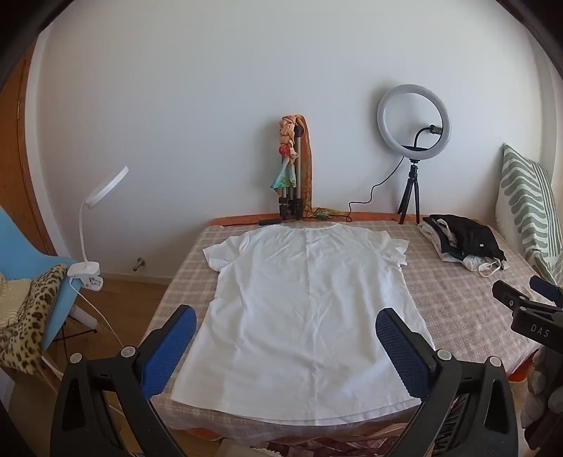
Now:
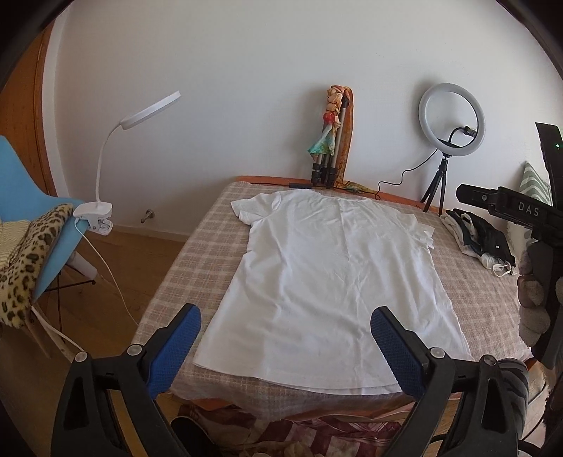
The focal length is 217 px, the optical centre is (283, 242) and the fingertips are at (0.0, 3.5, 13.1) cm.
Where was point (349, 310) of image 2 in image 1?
[306, 346]
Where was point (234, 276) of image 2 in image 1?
[203, 323]
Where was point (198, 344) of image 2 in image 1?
[174, 383]
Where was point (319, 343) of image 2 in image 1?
[274, 380]
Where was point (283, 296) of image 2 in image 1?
[243, 338]
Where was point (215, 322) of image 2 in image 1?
[187, 364]
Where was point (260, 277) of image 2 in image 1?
[224, 322]
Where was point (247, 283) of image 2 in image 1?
[212, 329]
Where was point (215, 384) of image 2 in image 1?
[189, 415]
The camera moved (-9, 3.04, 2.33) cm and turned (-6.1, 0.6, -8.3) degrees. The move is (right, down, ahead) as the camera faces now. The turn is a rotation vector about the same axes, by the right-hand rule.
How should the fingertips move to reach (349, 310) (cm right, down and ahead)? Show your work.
Match in image 1: (306, 346)
Lens distortion: too large to triangulate
Depth by eye ≈ 30.8 cm
Right of the camera ≈ 10.1 cm
Down from the camera ≈ 10.4 cm
From the fingertips = (right, down, depth) - fingertips = (10.1, 10.4, 30.8) - (0.0, 3.5, 13.1) = (10.1, 6.9, 17.7) cm
Would the fingertips close on that exact spot? no
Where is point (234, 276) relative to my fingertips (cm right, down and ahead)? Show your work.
Match in image 1: (203, 323)
Lens distortion: too large to triangulate
Depth by eye ≈ 34.8 cm
Right of the camera ≈ -8.1 cm
Down from the camera ≈ 5.7 cm
From the fingertips = (right, down, depth) - fingertips = (-8.1, 5.7, 34.8) - (0.0, 3.5, 13.1) = (-8.1, 2.2, 21.7) cm
Would the fingertips close on that exact spot? no
